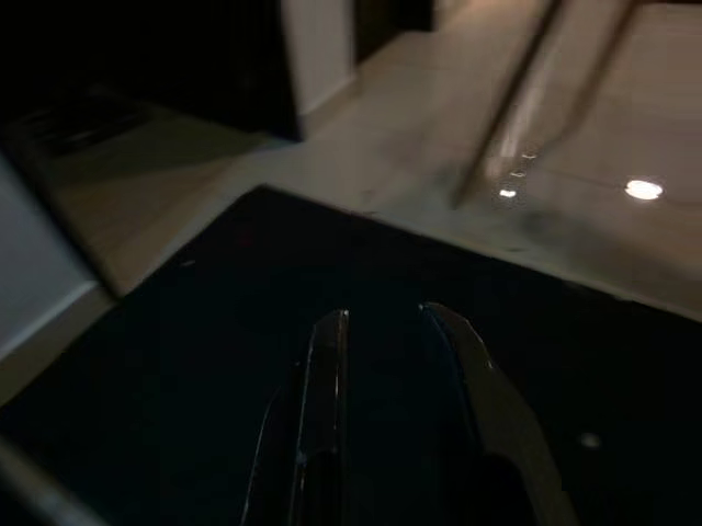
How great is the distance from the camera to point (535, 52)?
0.815 metres

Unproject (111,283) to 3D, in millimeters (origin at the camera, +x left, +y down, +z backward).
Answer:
(519, 55, -960)

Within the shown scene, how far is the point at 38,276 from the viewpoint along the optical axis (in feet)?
2.801

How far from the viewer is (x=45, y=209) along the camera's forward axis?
0.826 metres

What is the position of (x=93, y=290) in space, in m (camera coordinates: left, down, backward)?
(0.544, 0.070, -0.937)

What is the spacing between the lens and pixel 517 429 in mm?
69

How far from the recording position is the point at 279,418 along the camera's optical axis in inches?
2.90

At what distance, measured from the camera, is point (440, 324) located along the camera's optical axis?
0.303 ft

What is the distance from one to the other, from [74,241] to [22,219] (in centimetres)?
9.2

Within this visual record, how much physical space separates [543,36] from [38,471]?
118.7cm

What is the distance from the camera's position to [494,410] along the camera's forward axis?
0.234ft

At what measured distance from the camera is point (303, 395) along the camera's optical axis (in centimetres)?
7.5

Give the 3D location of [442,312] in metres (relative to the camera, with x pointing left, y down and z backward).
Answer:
(-0.020, 0.012, -0.099)

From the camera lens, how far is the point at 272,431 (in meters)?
0.072

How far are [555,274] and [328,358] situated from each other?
3.235ft
